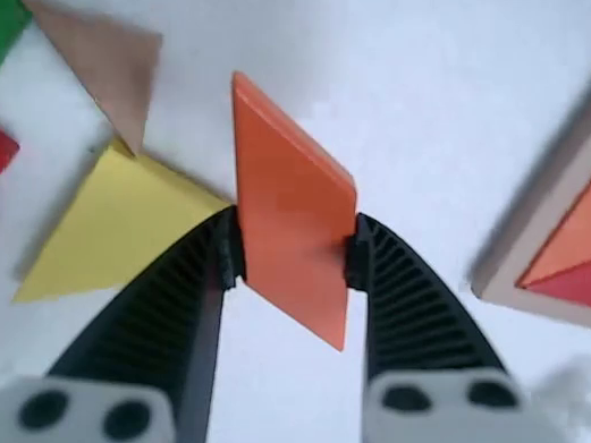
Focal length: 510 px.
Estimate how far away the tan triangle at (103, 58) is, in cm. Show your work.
Physical size ≈ 2.1 cm
Edges: (77, 77), (144, 29)
Size in pixels = √((144 − 77)² + (77 − 29)²) = 82 px
Distance = focal length × physical size / size in pixels = 510 × 2.1 / 82 = 13.1 cm
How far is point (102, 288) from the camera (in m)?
0.161
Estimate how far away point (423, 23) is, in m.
0.143
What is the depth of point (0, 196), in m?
0.153
